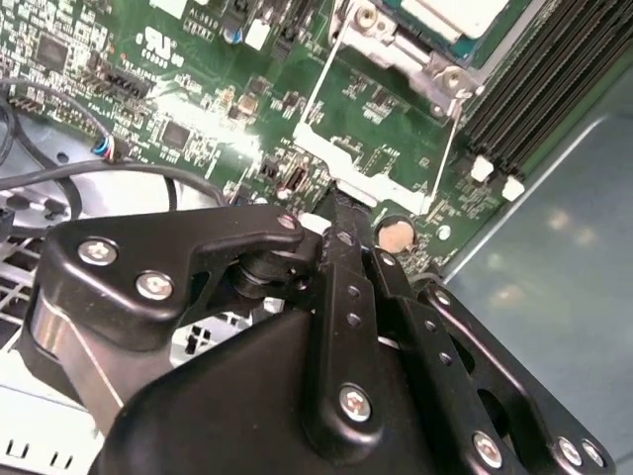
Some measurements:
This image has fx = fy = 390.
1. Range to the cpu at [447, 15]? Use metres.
0.155
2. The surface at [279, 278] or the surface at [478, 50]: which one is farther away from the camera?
surface at [478, 50]
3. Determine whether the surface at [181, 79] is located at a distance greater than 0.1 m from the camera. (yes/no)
Yes.
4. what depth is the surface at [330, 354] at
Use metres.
0.070
